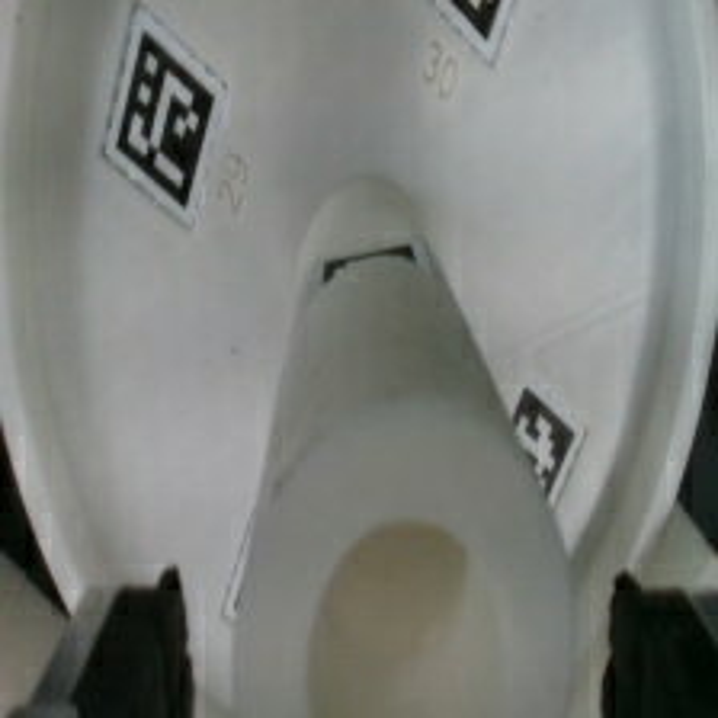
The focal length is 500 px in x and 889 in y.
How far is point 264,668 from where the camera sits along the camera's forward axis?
61 millimetres

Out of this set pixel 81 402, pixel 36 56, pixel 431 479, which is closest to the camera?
pixel 431 479

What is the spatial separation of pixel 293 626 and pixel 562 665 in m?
0.034

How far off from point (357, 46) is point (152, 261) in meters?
0.068

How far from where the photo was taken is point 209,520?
16.3 cm

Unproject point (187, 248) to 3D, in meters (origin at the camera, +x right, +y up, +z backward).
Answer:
(-0.051, 0.017, -0.147)

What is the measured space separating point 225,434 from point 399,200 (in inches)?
2.64

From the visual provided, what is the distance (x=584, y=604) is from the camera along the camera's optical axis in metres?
0.172

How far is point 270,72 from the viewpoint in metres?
0.139

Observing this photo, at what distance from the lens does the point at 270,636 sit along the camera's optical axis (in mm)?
60

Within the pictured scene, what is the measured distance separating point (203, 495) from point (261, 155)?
6.4 cm

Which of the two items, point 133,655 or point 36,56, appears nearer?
point 133,655

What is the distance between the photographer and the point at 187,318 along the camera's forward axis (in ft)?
0.494

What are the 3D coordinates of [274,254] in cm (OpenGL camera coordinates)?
(-2.6, 1.6, -14.9)

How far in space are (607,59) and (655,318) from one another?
49 mm

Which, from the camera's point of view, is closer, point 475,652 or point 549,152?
point 475,652

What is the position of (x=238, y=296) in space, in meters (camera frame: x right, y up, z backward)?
(-0.037, 0.009, -0.150)

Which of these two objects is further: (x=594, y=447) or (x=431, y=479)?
(x=594, y=447)

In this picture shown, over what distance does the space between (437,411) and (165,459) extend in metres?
0.124

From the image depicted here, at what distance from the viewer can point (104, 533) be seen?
0.529 feet

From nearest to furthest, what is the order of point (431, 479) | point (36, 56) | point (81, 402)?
point (431, 479) < point (36, 56) < point (81, 402)

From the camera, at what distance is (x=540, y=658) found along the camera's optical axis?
0.064 meters

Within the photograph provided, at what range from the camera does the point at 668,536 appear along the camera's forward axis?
0.536ft
